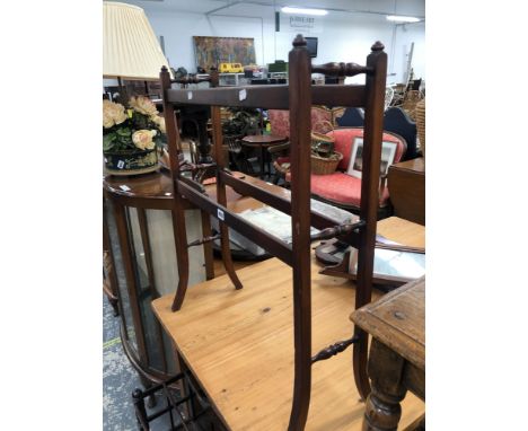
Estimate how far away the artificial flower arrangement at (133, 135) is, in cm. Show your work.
Edge pixels: (133, 95), (133, 175)
Real size ≈ 28.1 cm
Size in pixels = 175 − 95 = 80 px
Focal length ≈ 380 px
Distance = focal length × real size / size in pixels = 380 × 28.1 / 80 = 133.5 cm
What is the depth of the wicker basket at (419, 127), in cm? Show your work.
Edge pixels: (423, 98), (423, 158)
Real size ≈ 34.6 cm
Size in pixels = 158 − 98 = 60 px
Distance = focal length × real size / size in pixels = 380 × 34.6 / 60 = 219.1 cm
